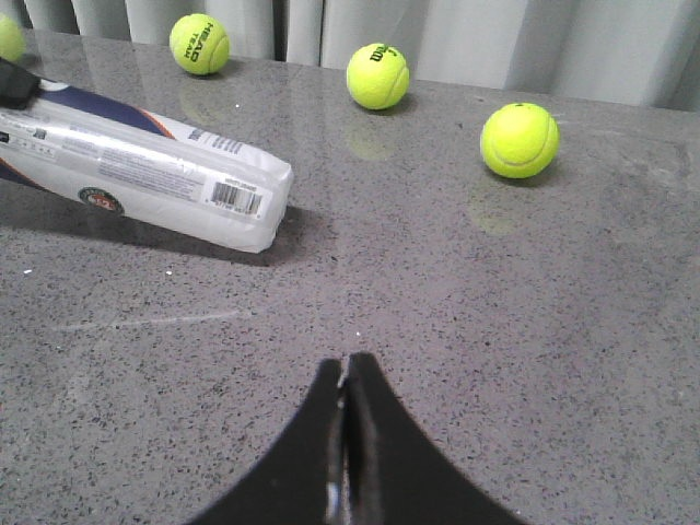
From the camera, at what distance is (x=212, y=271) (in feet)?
1.253

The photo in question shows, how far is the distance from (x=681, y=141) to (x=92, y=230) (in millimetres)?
582

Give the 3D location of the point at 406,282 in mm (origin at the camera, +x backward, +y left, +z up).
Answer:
(-384, -43, -23)

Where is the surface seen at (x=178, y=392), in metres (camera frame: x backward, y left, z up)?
(-0.304, 0.094, -0.080)

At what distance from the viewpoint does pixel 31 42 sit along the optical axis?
2.284 ft

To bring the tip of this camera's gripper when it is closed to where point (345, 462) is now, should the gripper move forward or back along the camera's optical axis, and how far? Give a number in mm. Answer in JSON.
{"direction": "back", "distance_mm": 27}

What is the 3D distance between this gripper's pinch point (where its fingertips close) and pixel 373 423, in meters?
0.032

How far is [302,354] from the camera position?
0.328 metres

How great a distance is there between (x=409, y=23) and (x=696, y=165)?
353 millimetres

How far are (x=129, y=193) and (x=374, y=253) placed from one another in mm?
179

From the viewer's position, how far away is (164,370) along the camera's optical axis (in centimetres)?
31.5

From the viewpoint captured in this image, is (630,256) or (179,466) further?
(630,256)

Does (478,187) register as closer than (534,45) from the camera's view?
Yes

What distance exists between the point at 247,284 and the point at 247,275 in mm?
10

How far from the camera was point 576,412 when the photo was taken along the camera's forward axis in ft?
1.009

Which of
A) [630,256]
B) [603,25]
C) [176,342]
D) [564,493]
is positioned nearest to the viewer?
[564,493]

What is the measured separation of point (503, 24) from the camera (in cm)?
62.8

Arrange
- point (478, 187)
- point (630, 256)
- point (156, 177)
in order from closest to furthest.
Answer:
point (156, 177)
point (630, 256)
point (478, 187)

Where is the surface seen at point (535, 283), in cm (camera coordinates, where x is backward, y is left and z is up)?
(-39.0, -13.6, -2.4)

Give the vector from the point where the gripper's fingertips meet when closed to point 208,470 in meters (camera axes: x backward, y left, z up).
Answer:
(-0.154, 0.072, -0.078)

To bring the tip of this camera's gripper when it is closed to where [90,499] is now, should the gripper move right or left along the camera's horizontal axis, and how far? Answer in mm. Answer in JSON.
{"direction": "left", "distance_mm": 124}

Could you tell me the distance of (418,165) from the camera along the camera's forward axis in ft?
1.679

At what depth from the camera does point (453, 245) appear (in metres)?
0.420

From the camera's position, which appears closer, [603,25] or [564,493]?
[564,493]

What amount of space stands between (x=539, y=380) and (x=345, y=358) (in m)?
0.117

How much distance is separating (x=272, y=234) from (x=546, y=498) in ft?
0.768

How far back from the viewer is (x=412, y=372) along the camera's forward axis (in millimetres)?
323
